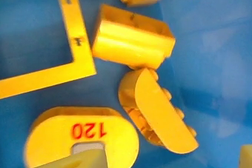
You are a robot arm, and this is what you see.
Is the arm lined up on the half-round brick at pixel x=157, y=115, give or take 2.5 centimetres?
no
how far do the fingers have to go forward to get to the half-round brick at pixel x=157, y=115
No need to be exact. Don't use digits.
eight centimetres
